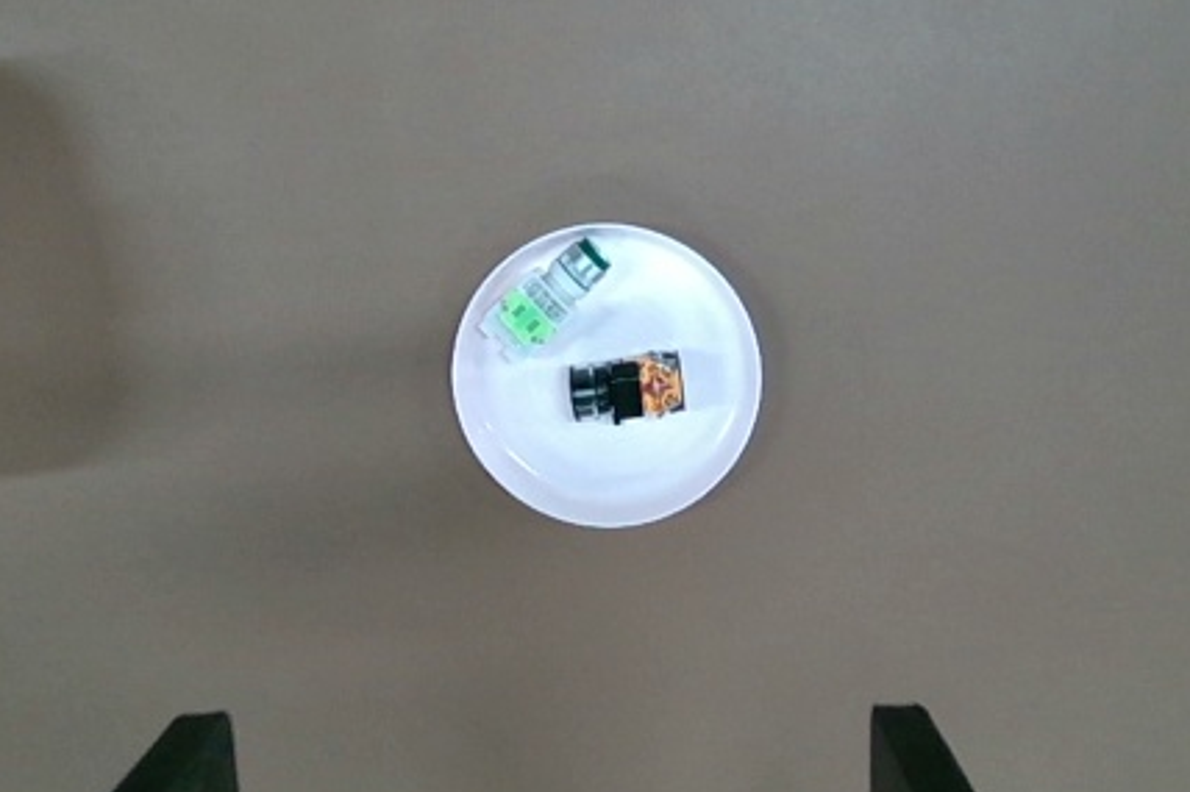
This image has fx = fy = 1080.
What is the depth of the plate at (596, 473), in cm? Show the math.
Real span ≈ 18.5 cm
Edge pixels: (497, 266), (715, 484)
Span in pixels = √((715 − 497)² + (484 − 266)²) = 308 px
Distance = focal length × real span / span in pixels = 1080 × 18.5 / 308 = 64.9 cm
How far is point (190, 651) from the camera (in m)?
0.706
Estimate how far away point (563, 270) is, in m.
0.623
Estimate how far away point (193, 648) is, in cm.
70.6
